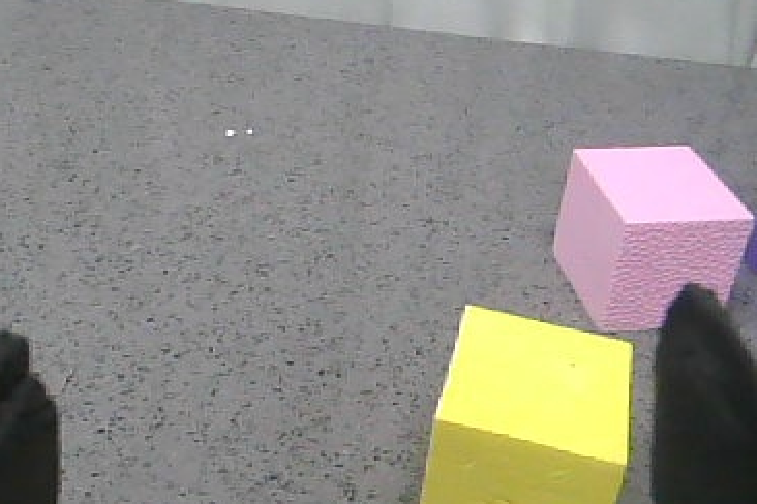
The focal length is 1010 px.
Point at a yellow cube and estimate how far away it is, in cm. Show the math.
Pixel: (530, 432)
Endpoints: (436, 421), (623, 473)
Span in pixels = √((623 − 436)² + (473 − 421)²) = 194 px
Actual span ≈ 5.8 cm
Depth = focal length × actual span ÷ span in pixels = 1010 × 5.8 ÷ 194 = 30.2 cm
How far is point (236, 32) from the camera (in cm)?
70.0
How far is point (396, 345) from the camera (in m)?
0.44
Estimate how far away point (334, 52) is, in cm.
68.5
